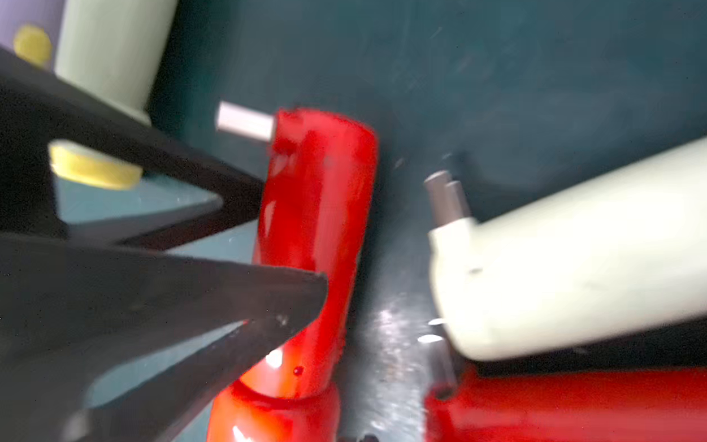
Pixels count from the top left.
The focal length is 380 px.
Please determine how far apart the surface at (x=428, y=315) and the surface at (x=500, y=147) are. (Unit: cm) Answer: 6.1
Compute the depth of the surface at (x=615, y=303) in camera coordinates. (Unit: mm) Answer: 90
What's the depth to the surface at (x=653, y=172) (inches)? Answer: 3.5
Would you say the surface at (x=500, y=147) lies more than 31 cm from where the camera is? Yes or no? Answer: No.
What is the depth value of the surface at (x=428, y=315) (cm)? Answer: 14.1
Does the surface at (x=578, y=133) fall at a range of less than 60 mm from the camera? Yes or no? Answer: No.
